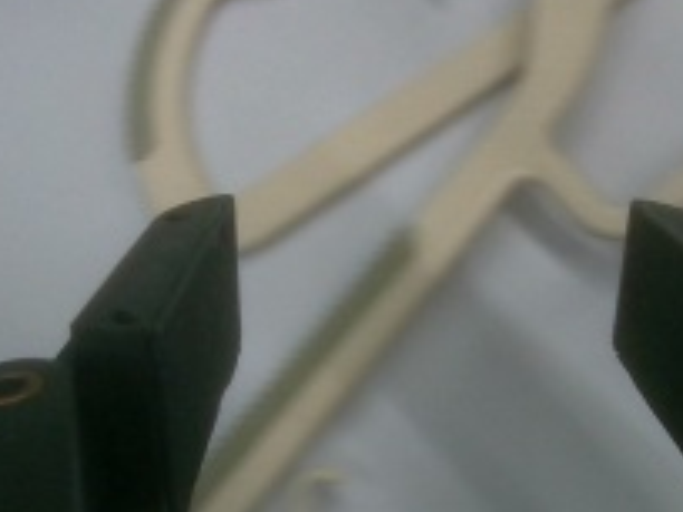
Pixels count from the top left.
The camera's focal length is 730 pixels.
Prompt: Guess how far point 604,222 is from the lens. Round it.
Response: 5 in

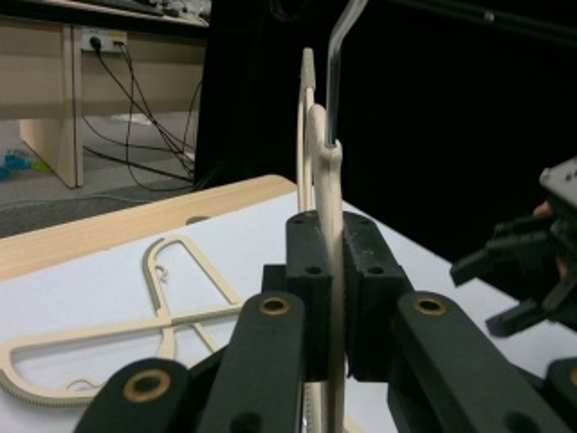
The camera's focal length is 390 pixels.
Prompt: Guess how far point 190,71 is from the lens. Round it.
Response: 70 in

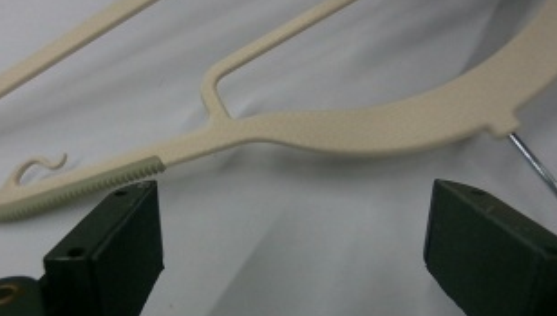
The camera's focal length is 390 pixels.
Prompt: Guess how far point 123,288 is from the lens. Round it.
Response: 3 in

